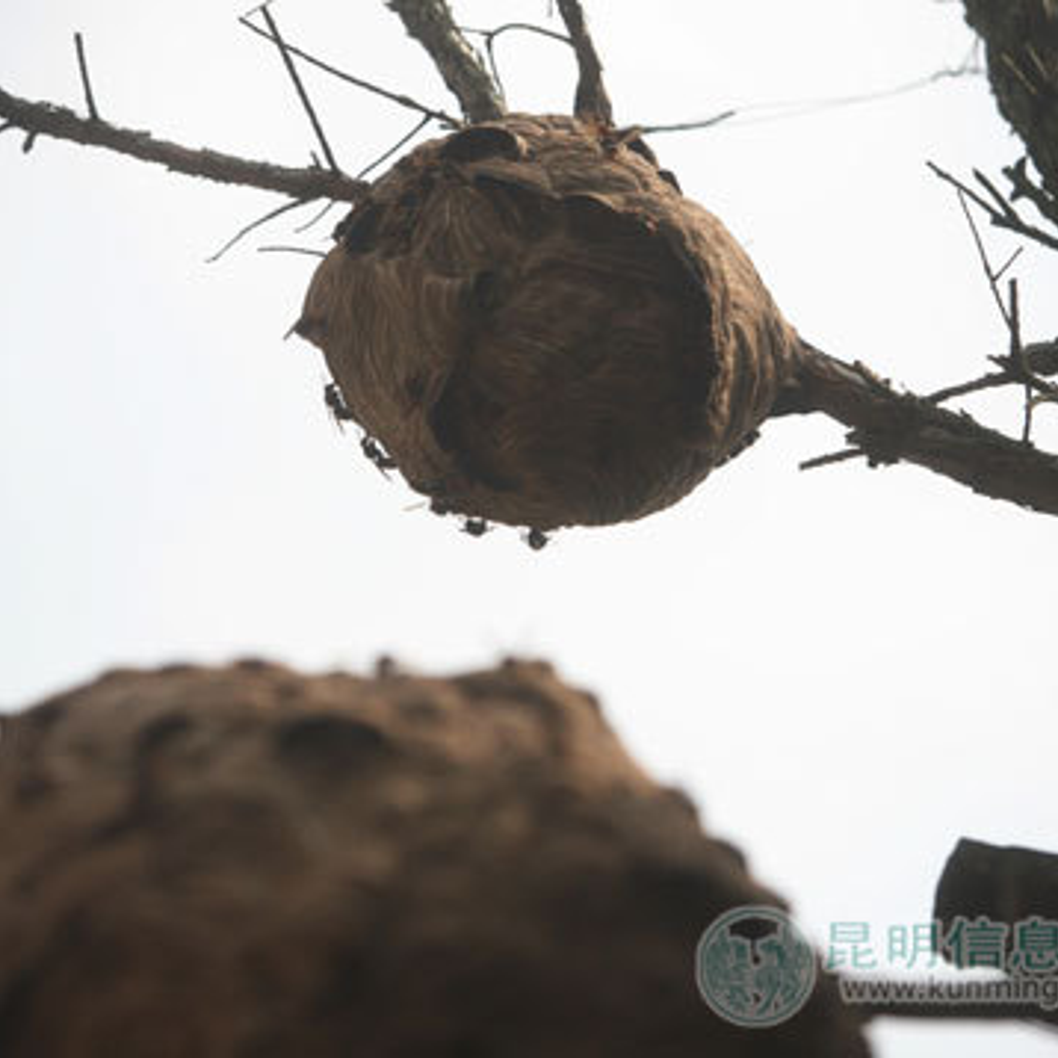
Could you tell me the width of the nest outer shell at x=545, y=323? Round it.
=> Around 0.3 meters.
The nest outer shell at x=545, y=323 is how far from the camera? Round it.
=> Around 1.1 meters.
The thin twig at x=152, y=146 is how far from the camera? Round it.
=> Around 1.4 meters.
